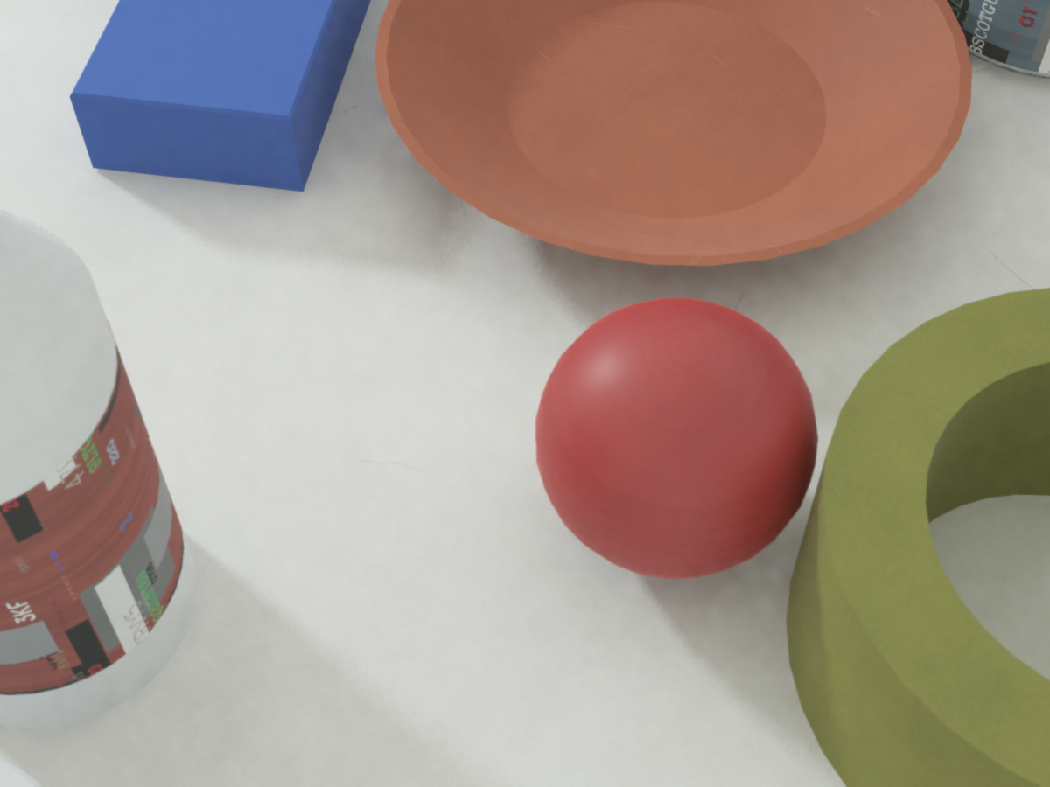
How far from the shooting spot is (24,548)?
0.24 metres

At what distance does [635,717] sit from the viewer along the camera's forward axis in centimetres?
29.0

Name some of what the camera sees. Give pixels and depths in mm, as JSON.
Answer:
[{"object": "ball", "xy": [675, 438], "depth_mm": 268}]

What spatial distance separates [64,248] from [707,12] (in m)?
0.23

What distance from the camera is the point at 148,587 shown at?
278 mm

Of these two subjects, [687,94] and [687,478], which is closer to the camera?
[687,478]

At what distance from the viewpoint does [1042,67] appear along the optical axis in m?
0.40

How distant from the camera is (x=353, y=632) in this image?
0.30 metres

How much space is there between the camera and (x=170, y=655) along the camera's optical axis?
0.976 feet

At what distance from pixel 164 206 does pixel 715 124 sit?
14.6 centimetres

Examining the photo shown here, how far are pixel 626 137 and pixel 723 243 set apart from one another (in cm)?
5.6

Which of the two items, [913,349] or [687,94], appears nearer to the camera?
[913,349]

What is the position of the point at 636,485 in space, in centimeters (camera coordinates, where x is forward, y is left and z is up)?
(27.1, -2.1, -1.7)

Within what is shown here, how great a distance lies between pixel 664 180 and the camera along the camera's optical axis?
1.232 feet

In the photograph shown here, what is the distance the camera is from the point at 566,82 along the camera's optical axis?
15.69 inches

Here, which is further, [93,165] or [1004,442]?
[93,165]

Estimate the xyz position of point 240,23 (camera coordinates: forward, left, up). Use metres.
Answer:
(0.380, 0.074, 0.096)

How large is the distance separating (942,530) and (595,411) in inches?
3.60
